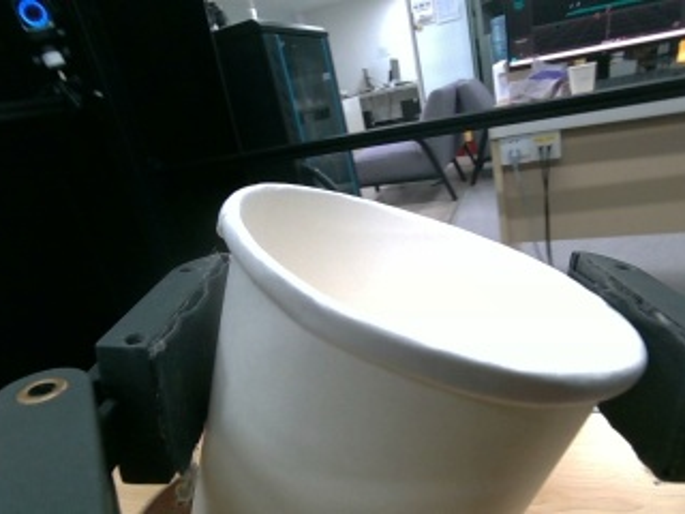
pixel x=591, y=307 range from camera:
78 mm.
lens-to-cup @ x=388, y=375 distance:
51 mm.
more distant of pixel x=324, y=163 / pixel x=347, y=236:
Pixel x=324, y=163.
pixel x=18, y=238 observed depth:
1143 mm.
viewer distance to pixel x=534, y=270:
91 mm.
